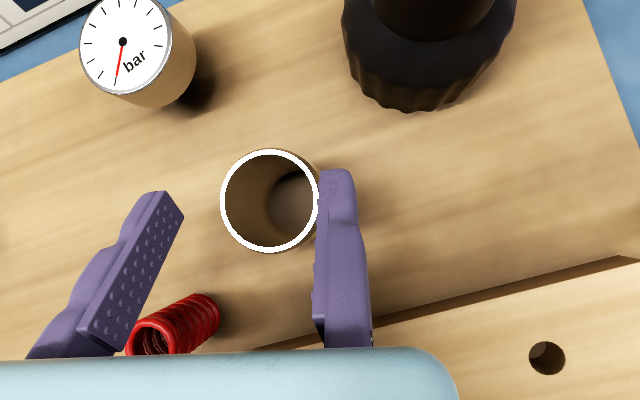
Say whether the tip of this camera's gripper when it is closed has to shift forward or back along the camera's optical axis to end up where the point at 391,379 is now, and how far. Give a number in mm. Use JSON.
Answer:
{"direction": "back", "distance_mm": 69}

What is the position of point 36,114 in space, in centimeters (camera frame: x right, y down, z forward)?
(-18.0, -5.4, 20.3)

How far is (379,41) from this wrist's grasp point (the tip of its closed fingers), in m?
0.062

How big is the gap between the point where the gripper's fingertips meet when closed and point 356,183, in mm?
54

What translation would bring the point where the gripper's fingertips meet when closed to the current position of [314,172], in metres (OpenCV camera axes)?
(-0.003, -0.006, 0.001)

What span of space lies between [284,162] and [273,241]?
0.035m

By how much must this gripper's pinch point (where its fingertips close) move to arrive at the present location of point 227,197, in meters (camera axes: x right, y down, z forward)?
(-0.037, 0.004, 0.007)

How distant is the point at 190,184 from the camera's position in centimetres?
18.5

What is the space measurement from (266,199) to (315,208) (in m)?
0.062

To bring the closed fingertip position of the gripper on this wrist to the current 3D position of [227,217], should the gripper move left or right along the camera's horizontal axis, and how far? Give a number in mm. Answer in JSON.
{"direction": "left", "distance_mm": 36}

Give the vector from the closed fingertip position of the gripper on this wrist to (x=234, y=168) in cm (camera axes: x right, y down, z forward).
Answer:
(-3.4, -0.7, 0.4)

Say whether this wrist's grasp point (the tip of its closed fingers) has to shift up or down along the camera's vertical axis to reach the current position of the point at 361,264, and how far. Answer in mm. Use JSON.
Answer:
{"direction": "down", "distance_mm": 21}

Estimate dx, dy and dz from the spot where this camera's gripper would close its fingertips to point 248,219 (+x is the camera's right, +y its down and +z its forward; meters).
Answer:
(-0.033, 0.014, 0.024)

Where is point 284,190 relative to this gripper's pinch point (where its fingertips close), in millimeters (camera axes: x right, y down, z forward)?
(-20, 0, 57)

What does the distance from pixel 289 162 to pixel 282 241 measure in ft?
0.115

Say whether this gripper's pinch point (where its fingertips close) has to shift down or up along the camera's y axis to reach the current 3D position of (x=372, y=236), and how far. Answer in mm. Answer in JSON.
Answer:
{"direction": "down", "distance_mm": 24}

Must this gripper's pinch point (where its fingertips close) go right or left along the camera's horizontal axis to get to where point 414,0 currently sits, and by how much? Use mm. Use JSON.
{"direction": "right", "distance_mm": 28}

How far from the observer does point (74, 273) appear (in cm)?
19.6

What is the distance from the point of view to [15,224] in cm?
20.4

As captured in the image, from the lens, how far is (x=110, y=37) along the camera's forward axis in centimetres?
14.5
